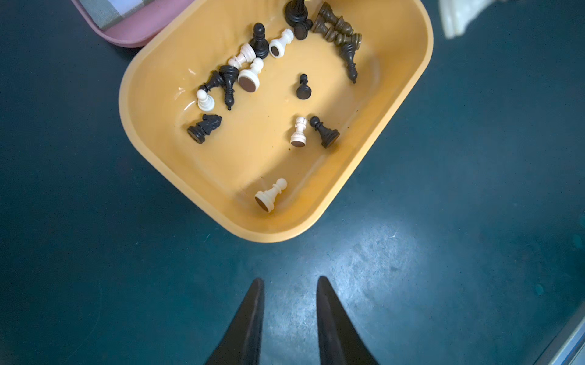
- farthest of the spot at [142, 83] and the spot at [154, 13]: The spot at [154, 13]
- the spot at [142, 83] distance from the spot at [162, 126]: 1.5 inches
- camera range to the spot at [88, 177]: 7.2 inches
